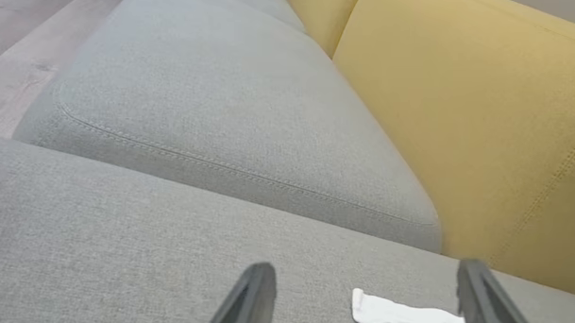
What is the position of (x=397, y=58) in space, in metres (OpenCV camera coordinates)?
(0.267, -0.248, 1.133)

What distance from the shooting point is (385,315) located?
0.30 meters

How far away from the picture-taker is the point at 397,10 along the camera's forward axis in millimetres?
1238

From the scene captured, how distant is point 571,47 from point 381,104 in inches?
20.27

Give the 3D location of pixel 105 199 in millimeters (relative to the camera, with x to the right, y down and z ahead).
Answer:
(-125, 28, 342)

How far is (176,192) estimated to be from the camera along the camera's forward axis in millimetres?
400

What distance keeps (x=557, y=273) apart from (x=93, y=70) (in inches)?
27.63

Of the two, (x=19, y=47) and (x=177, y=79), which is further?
(x=19, y=47)

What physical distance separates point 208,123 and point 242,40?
0.44 metres

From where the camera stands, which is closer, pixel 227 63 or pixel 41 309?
pixel 41 309

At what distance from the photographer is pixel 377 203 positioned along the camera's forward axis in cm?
62.3

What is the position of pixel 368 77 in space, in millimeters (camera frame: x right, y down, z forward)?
(219, -222, 1265)

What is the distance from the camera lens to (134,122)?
1.806 feet

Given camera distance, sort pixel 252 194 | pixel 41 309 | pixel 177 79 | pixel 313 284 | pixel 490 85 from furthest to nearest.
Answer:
pixel 490 85 > pixel 177 79 > pixel 252 194 > pixel 313 284 > pixel 41 309

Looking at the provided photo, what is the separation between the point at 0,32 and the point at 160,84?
1.17 metres

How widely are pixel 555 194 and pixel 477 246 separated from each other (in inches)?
5.50

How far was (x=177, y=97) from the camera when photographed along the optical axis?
0.61 meters

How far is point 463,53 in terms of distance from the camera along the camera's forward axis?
87.2 centimetres

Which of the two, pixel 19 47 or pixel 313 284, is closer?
pixel 313 284

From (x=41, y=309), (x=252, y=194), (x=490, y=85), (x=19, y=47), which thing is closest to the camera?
(x=41, y=309)

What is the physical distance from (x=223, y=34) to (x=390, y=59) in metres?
0.42

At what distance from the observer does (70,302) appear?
0.24m

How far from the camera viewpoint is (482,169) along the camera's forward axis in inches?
27.55
